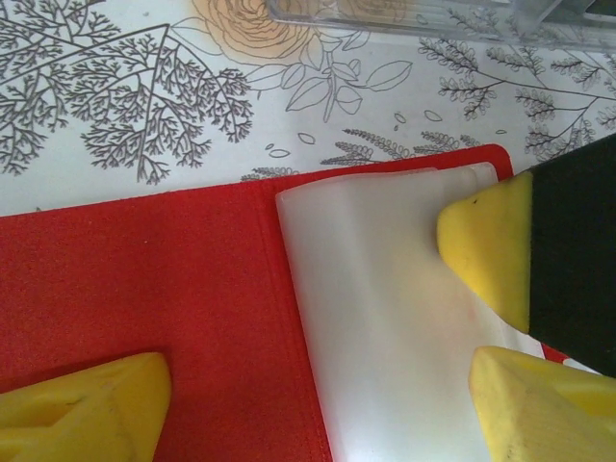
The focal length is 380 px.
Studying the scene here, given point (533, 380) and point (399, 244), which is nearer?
point (533, 380)

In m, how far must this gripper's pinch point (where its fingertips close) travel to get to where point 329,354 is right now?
0.011

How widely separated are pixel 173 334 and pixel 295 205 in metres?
0.047

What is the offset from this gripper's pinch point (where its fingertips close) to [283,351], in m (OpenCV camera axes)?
(-0.010, -0.001, 0.011)

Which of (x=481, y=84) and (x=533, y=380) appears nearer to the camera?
(x=533, y=380)

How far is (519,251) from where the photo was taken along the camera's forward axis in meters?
0.079

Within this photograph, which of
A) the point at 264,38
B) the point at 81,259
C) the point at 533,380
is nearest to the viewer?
the point at 533,380

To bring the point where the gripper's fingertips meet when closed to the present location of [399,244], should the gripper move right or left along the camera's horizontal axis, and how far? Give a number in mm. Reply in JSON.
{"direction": "right", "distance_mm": 24}

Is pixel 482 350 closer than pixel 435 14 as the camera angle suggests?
Yes

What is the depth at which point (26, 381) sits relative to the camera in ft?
0.288

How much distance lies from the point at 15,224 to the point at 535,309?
122 millimetres

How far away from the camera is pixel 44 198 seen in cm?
9.5

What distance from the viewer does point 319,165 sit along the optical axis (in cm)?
11.7

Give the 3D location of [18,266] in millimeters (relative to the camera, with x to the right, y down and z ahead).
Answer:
(-71, 8, 90)

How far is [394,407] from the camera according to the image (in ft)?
0.339

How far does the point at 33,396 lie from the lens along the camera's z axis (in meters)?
0.071

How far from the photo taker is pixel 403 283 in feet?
0.354

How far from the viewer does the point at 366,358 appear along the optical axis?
10.3cm

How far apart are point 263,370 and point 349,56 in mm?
103

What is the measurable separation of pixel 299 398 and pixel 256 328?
23 millimetres

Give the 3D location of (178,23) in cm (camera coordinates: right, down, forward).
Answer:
(-3.9, -6.2, 11.1)

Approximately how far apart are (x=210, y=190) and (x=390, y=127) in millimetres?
63

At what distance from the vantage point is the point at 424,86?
0.434 feet

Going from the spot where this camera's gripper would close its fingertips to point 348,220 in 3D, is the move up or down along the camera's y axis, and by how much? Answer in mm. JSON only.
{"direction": "up", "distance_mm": 37}

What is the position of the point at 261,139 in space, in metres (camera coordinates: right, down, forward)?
(-0.015, -0.028, 0.113)

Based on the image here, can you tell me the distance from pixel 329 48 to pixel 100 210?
8.6 centimetres

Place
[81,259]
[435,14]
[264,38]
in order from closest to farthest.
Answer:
[81,259] → [264,38] → [435,14]
